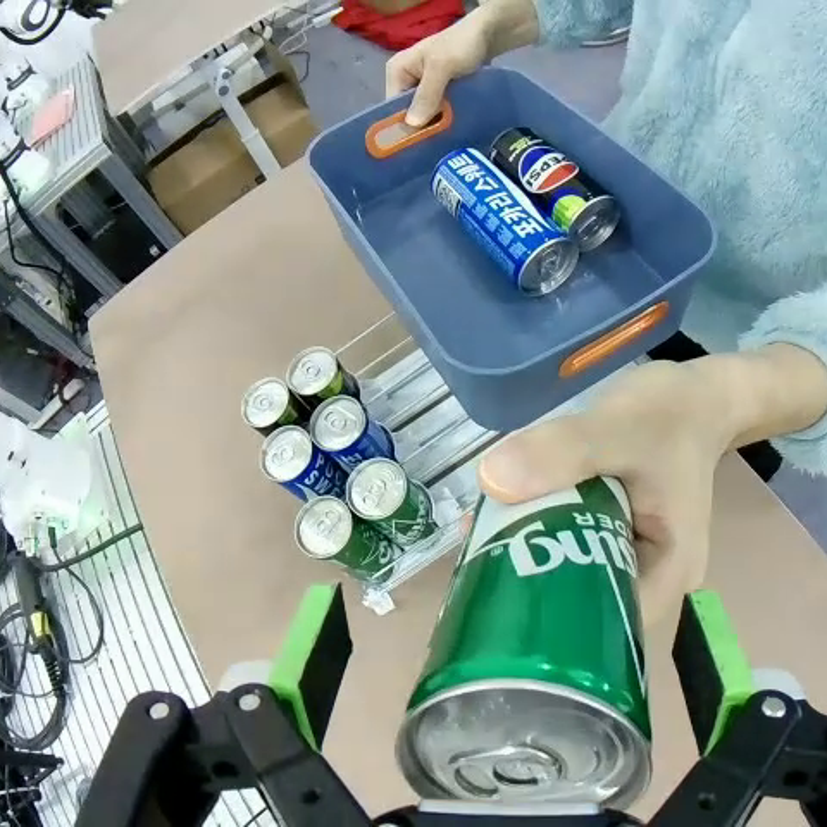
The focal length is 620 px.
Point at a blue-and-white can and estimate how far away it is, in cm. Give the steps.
Position in the image: (497, 214)
Edges: (479, 243), (526, 197)
Apparent size = sqrt((526 - 479)^2 + (243 - 197)^2) = 66 px
Physical size: about 4.8 cm
Distance = focal length * physical size / apparent size = 620 * 4.8 / 66 = 45.1 cm
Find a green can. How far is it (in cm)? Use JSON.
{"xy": [328, 533], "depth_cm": 48.2}
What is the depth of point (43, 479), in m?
0.776
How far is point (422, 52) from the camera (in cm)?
45.3
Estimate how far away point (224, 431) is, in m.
0.709
